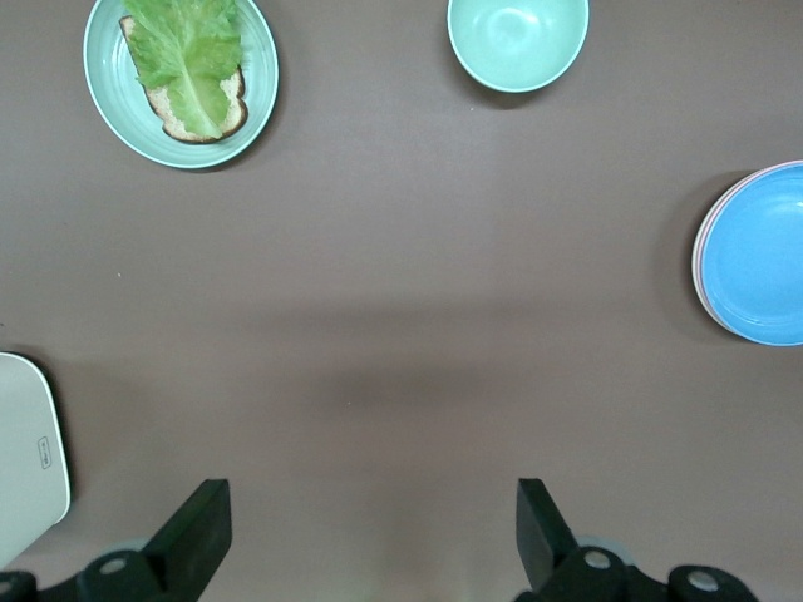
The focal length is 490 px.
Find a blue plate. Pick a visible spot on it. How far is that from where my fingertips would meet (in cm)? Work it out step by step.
Where the fingertips would meet: at (374, 490), depth ≈ 16.4 cm
Blue plate: at (750, 260), depth ≈ 54.2 cm
Ahead = object depth − fingertip depth = 54.2 − 16.4 = 37.8 cm
Right of the fingertips ≈ 39.9 cm
Down from the fingertips ≈ -11.4 cm
Total distance = √(ahead² + right² + down²) = √(37.8² + 39.9² + (-11.4)²) = 56.1 cm
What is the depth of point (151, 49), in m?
0.493
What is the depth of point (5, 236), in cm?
55.5
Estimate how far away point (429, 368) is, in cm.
58.2
